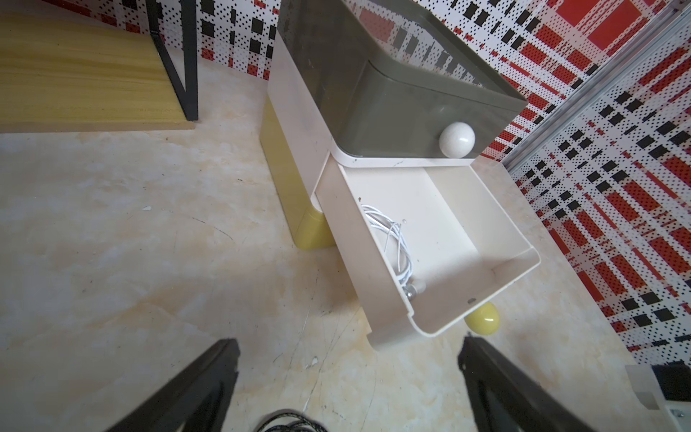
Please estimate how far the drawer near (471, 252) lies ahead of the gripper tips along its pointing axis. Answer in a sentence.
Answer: The remaining forward travel before the fingers are even with the drawer near (471, 252) is 18.8 centimeters.
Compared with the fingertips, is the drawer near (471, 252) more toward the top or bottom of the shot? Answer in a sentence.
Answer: The drawer near (471, 252) is nearer the top of the shot than the fingertips.
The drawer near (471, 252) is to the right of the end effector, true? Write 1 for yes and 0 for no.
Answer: 1
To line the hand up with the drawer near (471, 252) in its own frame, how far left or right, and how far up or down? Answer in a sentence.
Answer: The sideways and vertical offset from the gripper's axis to the drawer near (471, 252) is 15.3 centimeters to the right and 9.1 centimeters down.
